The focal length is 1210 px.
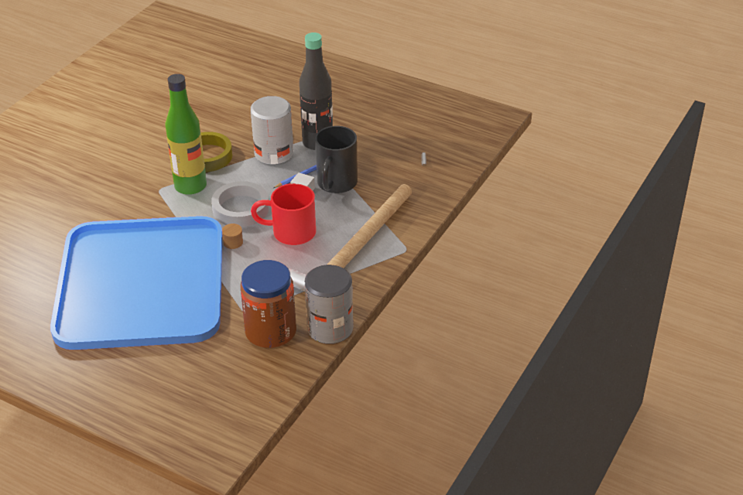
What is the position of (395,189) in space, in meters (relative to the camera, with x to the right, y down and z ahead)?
(0.045, -0.107, 2.212)

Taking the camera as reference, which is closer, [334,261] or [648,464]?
[334,261]

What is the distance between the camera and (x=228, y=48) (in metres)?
2.58

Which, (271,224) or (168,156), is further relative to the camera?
(168,156)

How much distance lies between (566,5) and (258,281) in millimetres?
2536

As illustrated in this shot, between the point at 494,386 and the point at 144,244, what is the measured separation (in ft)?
3.33

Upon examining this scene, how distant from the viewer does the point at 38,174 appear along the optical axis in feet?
7.39

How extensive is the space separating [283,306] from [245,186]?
0.40 m

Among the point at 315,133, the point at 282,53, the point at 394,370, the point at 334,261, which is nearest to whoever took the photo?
the point at 334,261

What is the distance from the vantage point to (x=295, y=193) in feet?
6.93

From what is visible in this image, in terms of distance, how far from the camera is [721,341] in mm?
2881

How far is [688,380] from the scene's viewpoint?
2789mm

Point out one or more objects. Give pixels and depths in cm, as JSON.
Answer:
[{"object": "mug", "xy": [336, 158], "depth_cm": 215.1}, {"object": "bottle", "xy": [314, 92], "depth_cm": 221.5}]

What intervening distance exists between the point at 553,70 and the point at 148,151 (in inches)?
71.34

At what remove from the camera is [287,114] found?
7.252 ft

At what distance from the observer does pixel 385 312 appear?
116.73 inches

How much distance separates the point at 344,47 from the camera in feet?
12.74

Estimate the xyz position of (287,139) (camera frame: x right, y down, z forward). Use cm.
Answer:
(-15.6, -20.0, 224.2)
